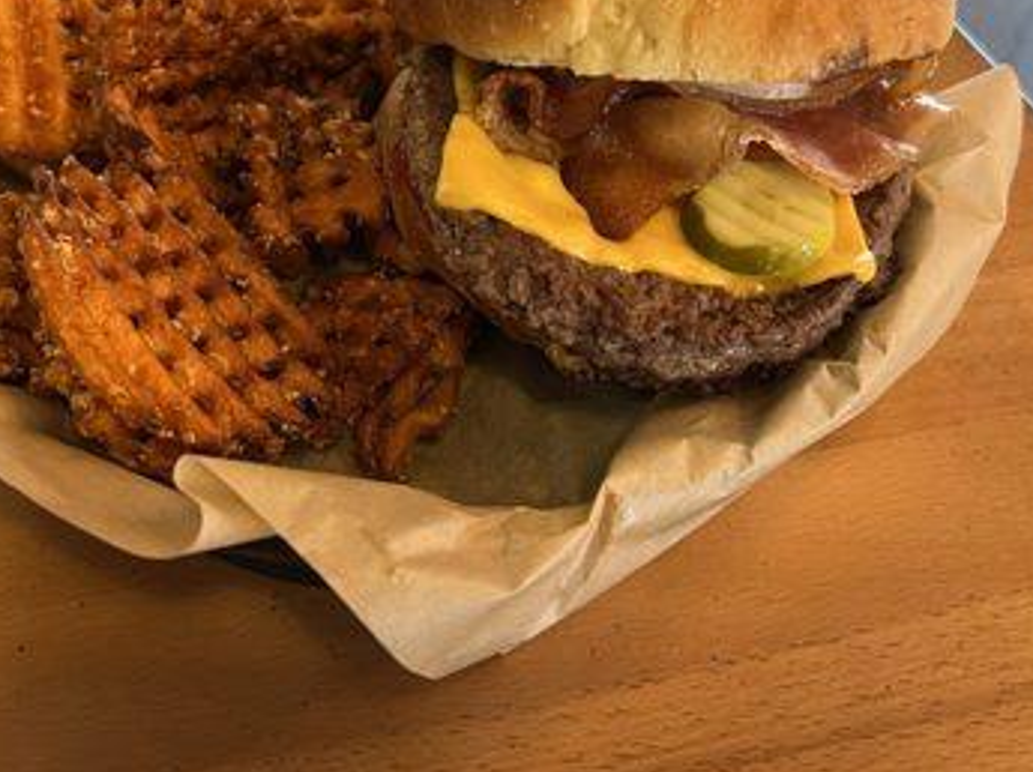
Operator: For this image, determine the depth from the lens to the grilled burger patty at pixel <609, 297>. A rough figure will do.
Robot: Around 18 inches
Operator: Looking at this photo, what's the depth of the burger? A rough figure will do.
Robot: Around 18 inches
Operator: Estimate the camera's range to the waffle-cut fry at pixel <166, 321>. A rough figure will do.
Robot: Around 18 inches
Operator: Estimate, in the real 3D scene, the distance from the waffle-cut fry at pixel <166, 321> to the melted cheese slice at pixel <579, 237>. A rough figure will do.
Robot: Around 3 inches
